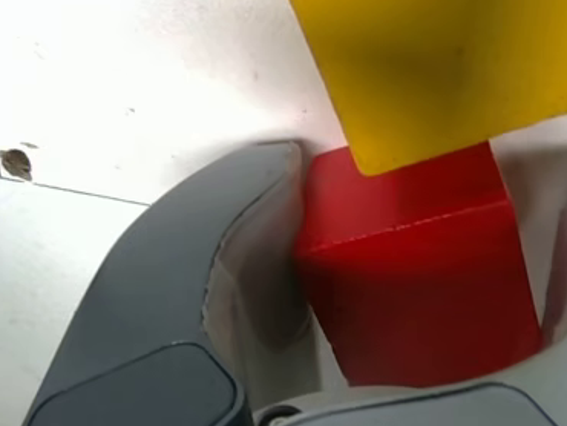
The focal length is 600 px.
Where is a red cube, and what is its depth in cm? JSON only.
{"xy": [409, 261], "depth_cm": 11.0}
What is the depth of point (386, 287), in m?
0.11
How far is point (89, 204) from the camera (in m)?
0.16
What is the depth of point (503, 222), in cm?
10.4
